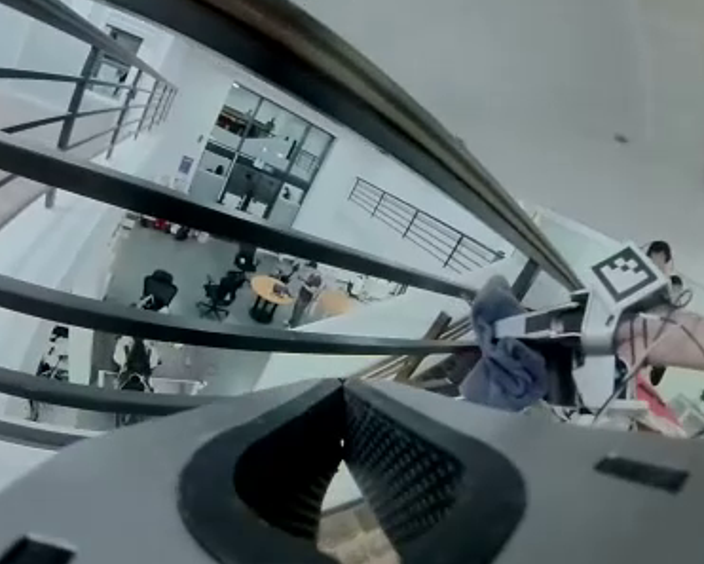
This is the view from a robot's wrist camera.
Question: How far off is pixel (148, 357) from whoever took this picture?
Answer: 307 cm

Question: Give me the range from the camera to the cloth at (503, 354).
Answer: 29 cm

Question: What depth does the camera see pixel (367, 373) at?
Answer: 382 cm

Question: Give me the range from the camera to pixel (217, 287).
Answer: 513 cm

